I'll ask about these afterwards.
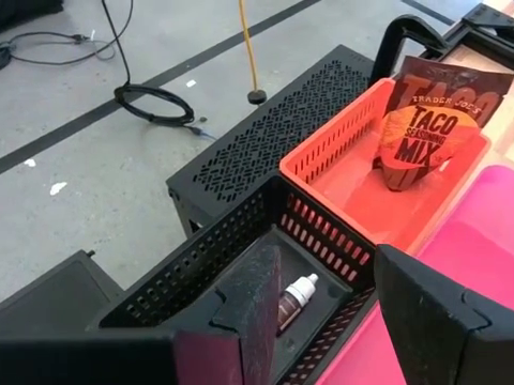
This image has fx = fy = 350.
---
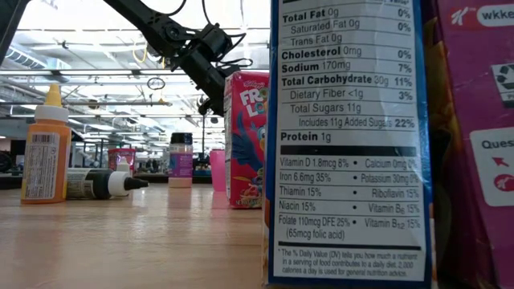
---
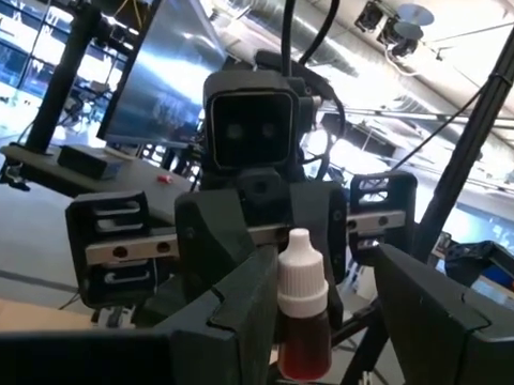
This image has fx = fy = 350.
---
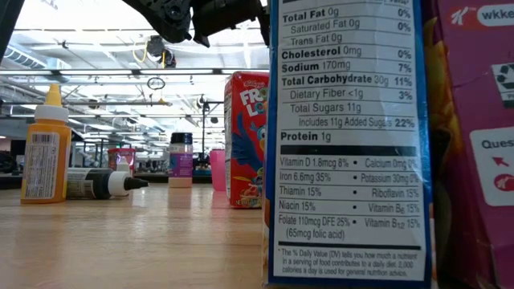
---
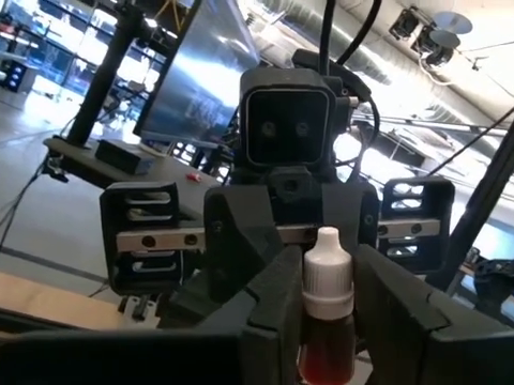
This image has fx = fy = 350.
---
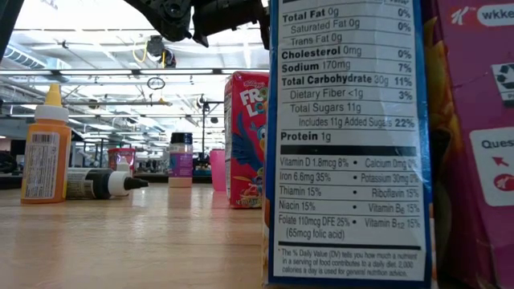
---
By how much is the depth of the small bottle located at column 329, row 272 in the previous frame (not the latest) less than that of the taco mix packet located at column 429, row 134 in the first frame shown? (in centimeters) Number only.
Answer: 17.6
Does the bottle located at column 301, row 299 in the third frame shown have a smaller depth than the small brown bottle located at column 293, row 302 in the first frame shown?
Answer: yes
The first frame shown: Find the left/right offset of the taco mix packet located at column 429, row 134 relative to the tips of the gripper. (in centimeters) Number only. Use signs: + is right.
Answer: 9.8
